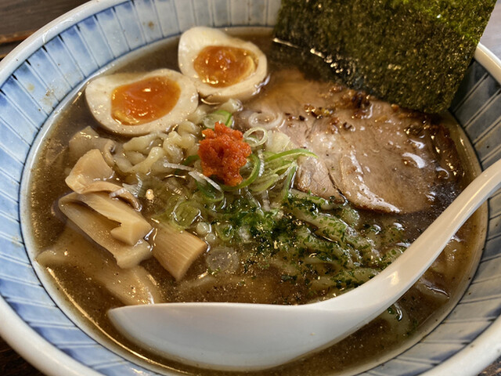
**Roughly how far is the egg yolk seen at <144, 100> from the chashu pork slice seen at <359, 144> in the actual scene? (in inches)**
I get 3.9 inches.

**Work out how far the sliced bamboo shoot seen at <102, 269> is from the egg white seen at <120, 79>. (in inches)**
Somewhere around 3.8 inches.

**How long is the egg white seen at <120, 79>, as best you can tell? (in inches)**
close to 1.9 inches

